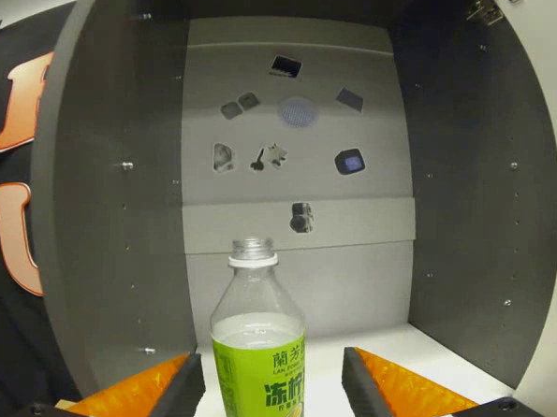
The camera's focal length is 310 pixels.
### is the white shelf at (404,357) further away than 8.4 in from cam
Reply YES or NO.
YES.

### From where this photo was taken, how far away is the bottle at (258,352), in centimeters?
15.5 cm, roughly.

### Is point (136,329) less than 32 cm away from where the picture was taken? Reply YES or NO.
YES.

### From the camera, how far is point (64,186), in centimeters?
12.5 cm from the camera.

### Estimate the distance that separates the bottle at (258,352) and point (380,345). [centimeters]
My estimate is 30.1 cm.

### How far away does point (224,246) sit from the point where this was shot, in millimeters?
I'd say 407 mm.

